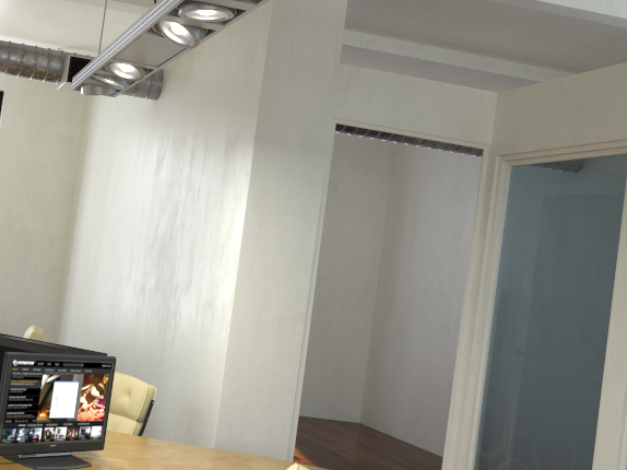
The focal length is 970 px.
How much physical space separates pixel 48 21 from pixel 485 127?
5.47 metres

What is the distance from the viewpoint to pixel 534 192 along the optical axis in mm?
7159

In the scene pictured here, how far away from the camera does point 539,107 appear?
7116 mm

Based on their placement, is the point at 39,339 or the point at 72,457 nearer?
the point at 72,457

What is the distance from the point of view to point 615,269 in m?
6.37

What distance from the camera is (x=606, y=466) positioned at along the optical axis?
6.08 meters

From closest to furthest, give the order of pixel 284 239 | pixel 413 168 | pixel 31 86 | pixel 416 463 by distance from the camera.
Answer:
pixel 284 239
pixel 416 463
pixel 31 86
pixel 413 168

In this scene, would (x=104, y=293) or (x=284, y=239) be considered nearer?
(x=284, y=239)

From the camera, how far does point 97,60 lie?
17.8 ft

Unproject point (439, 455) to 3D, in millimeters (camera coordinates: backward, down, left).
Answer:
(-12933, 2743, -1498)

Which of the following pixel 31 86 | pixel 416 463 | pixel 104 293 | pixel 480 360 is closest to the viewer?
pixel 480 360

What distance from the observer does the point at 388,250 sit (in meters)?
14.8

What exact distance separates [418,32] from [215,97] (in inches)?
115

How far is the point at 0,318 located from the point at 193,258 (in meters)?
6.06

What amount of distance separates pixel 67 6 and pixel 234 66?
3.38 metres

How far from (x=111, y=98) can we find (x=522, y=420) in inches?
261

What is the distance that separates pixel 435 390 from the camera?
43.4ft

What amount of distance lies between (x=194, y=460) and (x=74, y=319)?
6.59 meters

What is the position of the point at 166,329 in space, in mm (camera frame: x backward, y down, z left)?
(-8099, 795, 1209)

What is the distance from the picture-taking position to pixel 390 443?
13290 millimetres

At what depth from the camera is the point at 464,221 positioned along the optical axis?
43.3 ft

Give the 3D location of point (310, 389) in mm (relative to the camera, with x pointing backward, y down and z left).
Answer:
(-14555, 2243, 67)

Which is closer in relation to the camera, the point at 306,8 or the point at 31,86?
the point at 306,8
